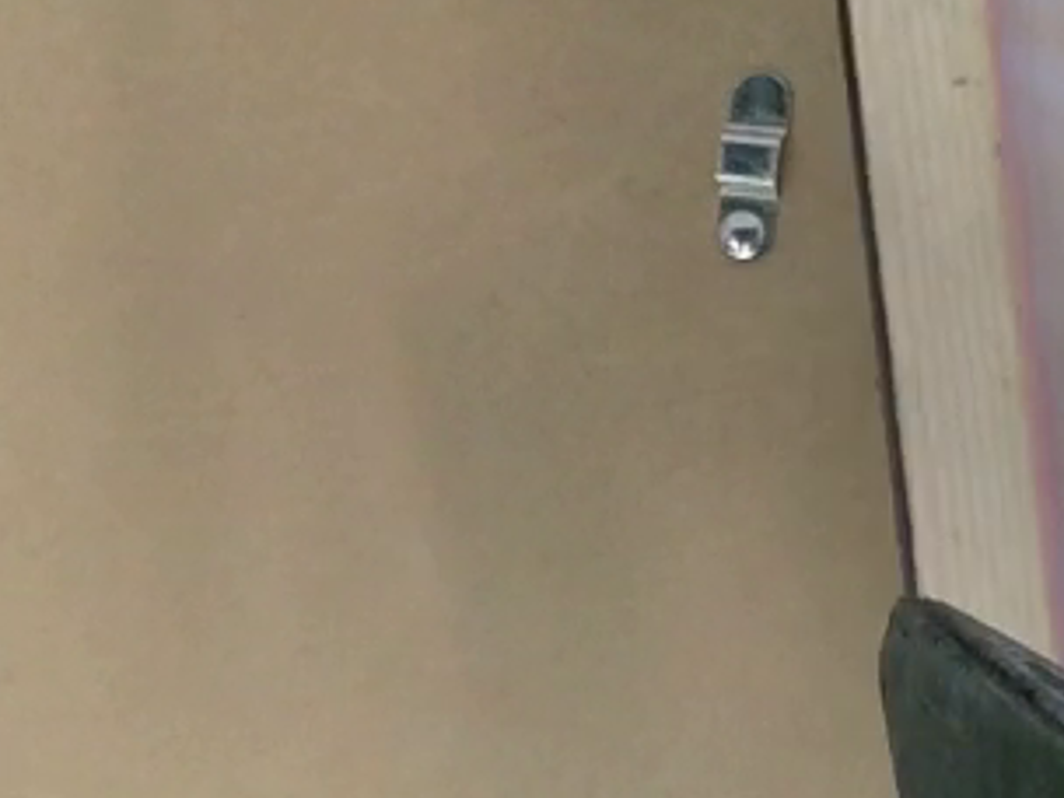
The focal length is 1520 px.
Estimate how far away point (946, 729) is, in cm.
13.1
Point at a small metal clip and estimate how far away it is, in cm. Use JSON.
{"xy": [750, 148], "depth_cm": 20.5}
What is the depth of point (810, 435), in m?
0.21
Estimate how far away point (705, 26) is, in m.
0.21
